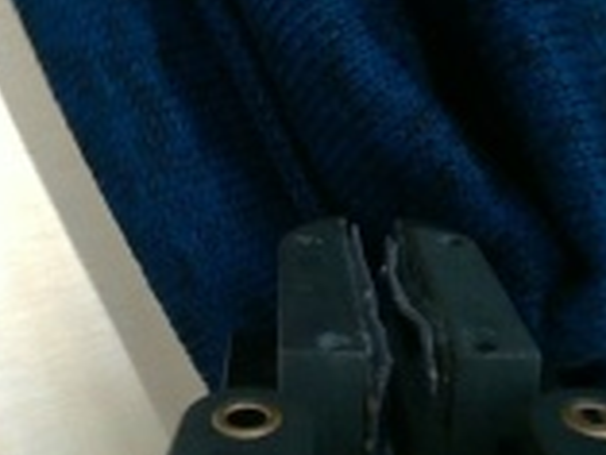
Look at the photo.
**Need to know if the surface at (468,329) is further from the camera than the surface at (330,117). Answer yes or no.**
No.

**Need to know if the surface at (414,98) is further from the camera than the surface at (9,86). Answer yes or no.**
No.

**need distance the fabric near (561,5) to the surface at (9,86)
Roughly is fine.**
They're about 79 mm apart.

